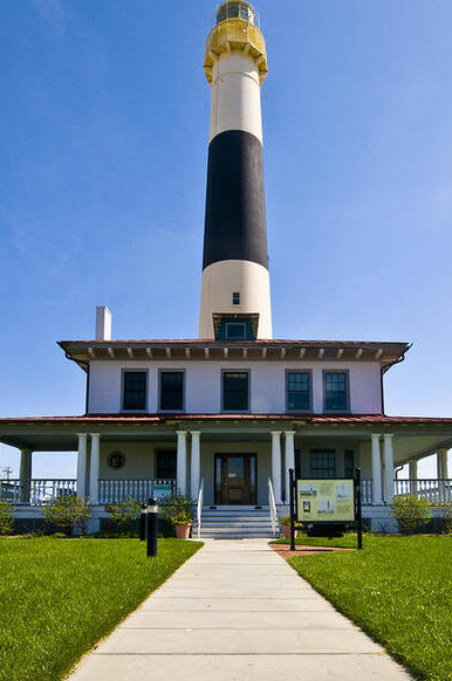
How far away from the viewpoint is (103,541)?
18519 mm

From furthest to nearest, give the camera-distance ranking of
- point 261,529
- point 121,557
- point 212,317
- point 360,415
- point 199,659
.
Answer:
point 212,317 > point 360,415 > point 261,529 > point 121,557 > point 199,659

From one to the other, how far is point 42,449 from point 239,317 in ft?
34.7

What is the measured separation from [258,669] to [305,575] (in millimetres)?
5937

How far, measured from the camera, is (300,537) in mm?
19132

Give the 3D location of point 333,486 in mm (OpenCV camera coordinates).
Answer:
(2507, 3410, 16227)

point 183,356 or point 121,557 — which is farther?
point 183,356

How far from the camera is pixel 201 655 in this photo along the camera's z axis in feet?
18.1

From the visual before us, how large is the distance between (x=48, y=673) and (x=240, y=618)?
9.71ft

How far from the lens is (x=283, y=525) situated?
20.1 meters

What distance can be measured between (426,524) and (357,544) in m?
8.62

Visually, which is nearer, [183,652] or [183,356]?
[183,652]

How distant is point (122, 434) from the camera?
2476cm

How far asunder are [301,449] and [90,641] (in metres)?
21.9

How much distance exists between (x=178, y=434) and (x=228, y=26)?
2651 cm

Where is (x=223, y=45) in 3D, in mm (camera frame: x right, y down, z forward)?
(-165, -16883, 39355)

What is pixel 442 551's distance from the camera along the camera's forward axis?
567 inches

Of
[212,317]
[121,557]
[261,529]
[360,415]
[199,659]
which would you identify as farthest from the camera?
[212,317]

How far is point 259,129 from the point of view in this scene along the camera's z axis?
3725 centimetres

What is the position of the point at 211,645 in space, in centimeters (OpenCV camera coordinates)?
(-12, 259, 591)

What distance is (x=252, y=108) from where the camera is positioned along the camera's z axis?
37.4 m

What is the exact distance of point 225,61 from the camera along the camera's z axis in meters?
39.1

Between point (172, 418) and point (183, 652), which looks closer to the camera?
point (183, 652)
